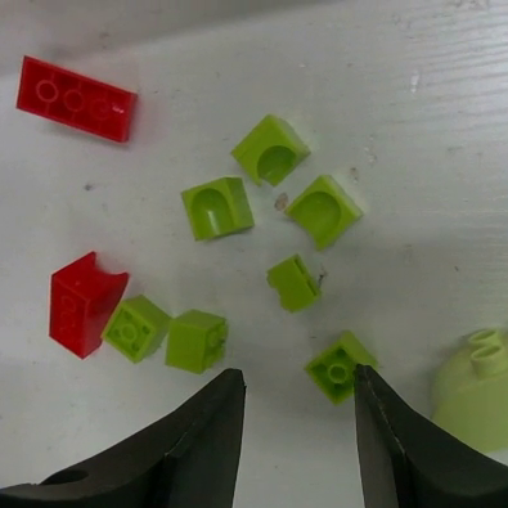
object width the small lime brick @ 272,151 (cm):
2
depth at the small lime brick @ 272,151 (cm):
14
